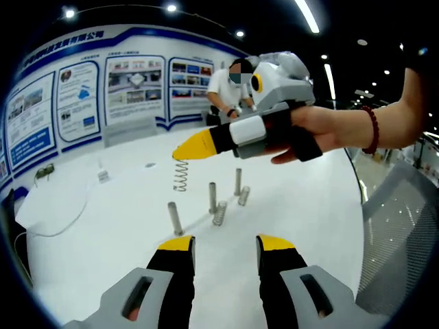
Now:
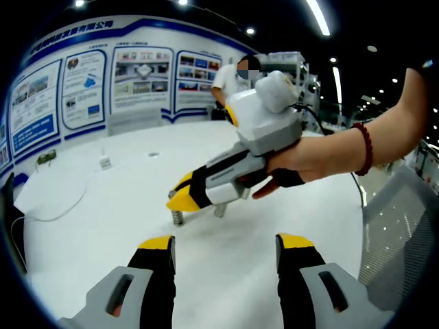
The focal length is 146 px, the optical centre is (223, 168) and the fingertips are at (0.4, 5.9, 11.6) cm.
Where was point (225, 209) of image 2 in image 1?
[224, 216]
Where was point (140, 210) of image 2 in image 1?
[142, 222]
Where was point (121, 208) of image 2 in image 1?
[122, 220]
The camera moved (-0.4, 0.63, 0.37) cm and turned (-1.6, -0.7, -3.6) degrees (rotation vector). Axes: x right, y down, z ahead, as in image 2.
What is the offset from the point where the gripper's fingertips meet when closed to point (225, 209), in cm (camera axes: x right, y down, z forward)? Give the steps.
In image 1: (224, 216)
Lens distortion: small
Without the rotation = (224, 216) rotated by (1.6, 0.7, 3.6) degrees = (223, 212)
Disparity in y = 212 - 209 = 3 px, too small to triangulate
Estimated depth ≈ 24.3 cm
Right of the camera ≈ 0.5 cm
Down from the camera ≈ 7.1 cm
Offset = (right, down, depth) - fingertips = (0.5, 7.1, 24.3) - (0.4, 5.9, 11.6) = (0.1, 1.2, 12.7) cm
Between the fingers? no
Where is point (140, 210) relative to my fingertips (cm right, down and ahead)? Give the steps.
In image 1: (142, 222)
Lens distortion: too large to triangulate
Estimated depth ≈ 21.7 cm
Right of the camera ≈ -14.3 cm
Down from the camera ≈ 7.4 cm
Offset = (right, down, depth) - fingertips = (-14.3, 7.4, 21.7) - (0.4, 5.9, 11.6) = (-14.7, 1.5, 10.1) cm
Between the fingers? no
